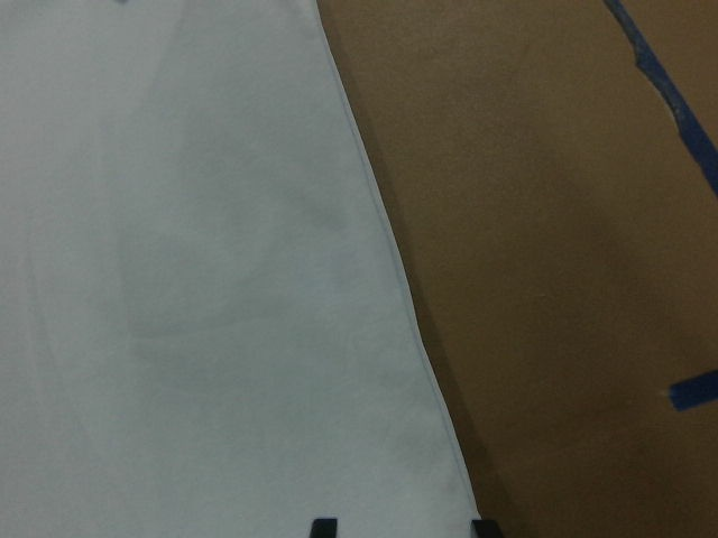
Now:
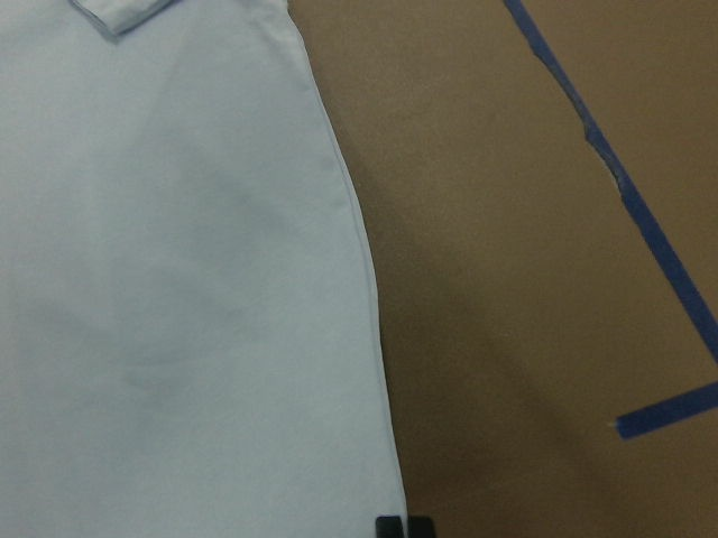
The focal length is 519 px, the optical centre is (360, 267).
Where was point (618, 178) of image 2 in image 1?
[676, 110]
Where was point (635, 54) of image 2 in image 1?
out of view
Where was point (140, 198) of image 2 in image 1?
[149, 163]
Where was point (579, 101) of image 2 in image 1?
[628, 23]
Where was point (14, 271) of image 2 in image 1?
[30, 245]
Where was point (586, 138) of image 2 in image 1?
[637, 65]
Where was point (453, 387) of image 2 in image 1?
[483, 354]
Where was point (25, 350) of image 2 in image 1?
[43, 323]
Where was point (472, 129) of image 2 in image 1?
[503, 64]
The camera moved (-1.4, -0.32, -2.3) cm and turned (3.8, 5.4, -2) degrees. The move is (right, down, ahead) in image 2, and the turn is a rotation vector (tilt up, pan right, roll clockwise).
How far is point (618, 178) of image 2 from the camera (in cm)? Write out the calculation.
In image 1: (676, 110)
Lens distortion: small
Without the rotation = (676, 110) rotated by (-3.8, -5.4, 2) degrees = (612, 163)
Parallax in y = 163 - 178 = -15 px
Pixels from centre = 163 - 267 = -104 px
Depth = (focal length * move down - pixels from centre * move ahead) / parallax = (519 * (-0.32) - (-104) * (-2.3)) / (-15) = (-166.08 - 239.2) / (-15) = -405.28 / (-15) = 27.0 cm
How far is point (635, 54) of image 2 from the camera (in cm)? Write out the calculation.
In image 1: out of view, so can't triangulate
Estimated depth ~ 29.8 cm
